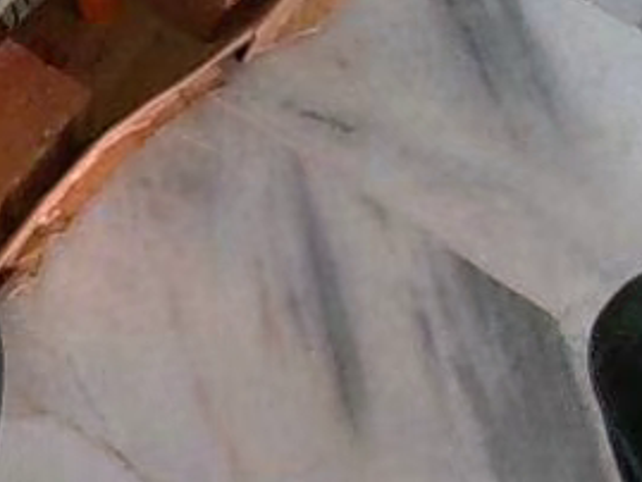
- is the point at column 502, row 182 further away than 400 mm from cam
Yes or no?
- yes
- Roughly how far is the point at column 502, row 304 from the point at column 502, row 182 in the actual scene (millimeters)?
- approximately 112 mm
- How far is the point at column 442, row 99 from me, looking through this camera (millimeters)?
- approximately 888 mm
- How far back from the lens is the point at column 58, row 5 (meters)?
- approximately 0.834 m
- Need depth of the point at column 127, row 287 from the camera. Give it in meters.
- approximately 0.765 m
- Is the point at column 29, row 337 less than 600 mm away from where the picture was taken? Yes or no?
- no
